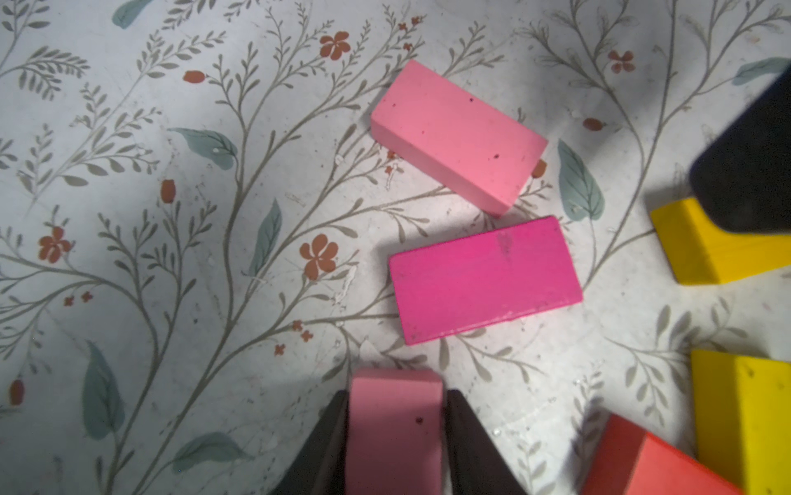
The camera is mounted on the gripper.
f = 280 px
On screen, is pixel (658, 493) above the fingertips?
no
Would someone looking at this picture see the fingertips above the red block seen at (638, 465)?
yes
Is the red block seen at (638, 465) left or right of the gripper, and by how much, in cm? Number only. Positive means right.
7.2
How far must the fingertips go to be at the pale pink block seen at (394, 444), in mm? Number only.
13
